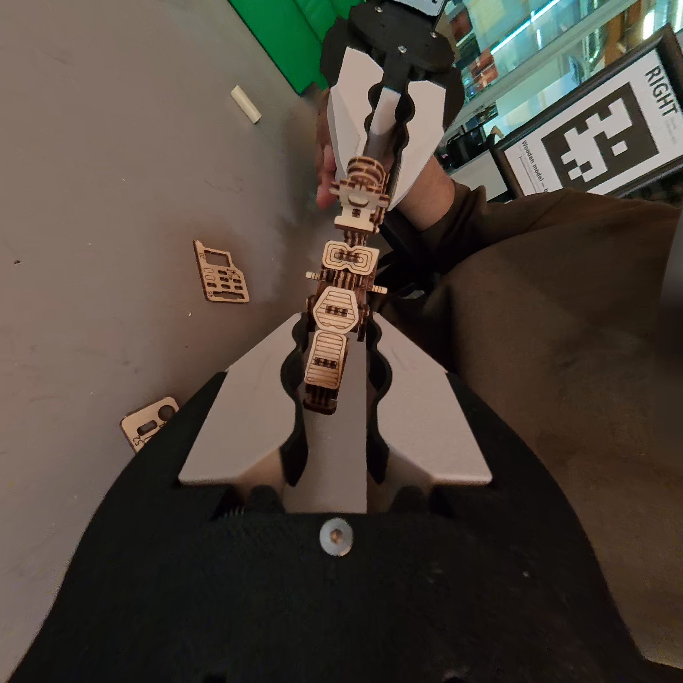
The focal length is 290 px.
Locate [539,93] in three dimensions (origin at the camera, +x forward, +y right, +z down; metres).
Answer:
(3.502, 2.415, -3.036)

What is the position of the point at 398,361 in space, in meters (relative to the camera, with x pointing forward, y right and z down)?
(0.099, 0.020, 0.007)

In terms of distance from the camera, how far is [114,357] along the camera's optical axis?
0.402 feet

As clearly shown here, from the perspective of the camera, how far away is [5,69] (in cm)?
12.1

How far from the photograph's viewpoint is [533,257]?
30.1 centimetres

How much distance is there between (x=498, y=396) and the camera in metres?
0.245

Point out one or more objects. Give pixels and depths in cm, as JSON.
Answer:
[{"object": "grey table", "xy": [92, 185], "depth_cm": 13.5}, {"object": "white cylinder", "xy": [245, 104], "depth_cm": 23.5}, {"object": "small wooden motorcycle-like model", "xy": [342, 292], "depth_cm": 11.8}]

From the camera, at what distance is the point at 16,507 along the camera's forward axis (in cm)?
9.1

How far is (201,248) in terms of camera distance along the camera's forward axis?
0.167 meters

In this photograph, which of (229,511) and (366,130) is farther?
(366,130)

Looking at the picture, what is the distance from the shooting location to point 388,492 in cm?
24.3

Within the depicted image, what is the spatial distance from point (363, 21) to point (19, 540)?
0.297 m

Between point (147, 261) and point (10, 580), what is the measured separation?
12.6 centimetres

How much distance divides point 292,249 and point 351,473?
0.185 metres

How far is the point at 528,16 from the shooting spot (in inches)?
149.56

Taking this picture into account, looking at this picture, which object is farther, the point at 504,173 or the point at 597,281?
the point at 504,173

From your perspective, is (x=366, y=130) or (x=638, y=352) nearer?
(x=366, y=130)

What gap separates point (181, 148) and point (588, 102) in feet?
2.670
